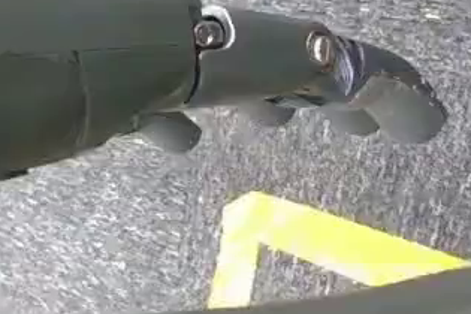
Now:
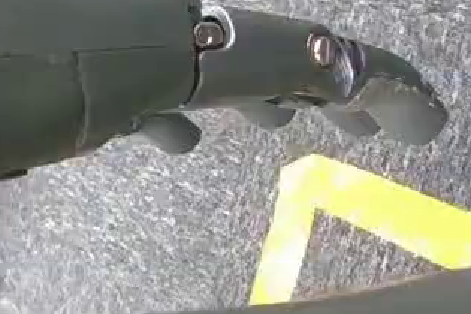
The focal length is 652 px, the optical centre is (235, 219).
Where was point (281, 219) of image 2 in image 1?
[228, 255]
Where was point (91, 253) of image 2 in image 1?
[44, 302]
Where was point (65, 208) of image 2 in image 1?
[14, 259]
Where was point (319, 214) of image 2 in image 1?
[263, 249]
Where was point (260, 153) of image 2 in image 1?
[203, 193]
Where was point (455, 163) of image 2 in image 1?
[384, 193]
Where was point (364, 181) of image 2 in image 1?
[302, 214]
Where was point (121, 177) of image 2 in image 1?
[69, 224]
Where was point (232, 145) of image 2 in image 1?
[175, 188]
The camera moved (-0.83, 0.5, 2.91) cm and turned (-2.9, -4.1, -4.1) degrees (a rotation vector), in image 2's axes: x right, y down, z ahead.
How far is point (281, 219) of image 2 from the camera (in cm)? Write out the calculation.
Match in image 1: (228, 255)
Lens distortion: small
Without the rotation = (228, 255) rotated by (2.9, 4.1, 4.1) degrees = (273, 223)
Disparity in x = 273 - 281 = -8 px, too small to triangulate
Depth by eye ≈ 72.7 cm
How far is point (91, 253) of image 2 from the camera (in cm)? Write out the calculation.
Match in image 1: (44, 302)
Lens distortion: small
Without the rotation = (44, 302) rotated by (2.9, 4.1, 4.1) degrees = (90, 256)
Disparity in y = 256 - 253 = 3 px, too small to triangulate
Depth by eye ≈ 97.0 cm
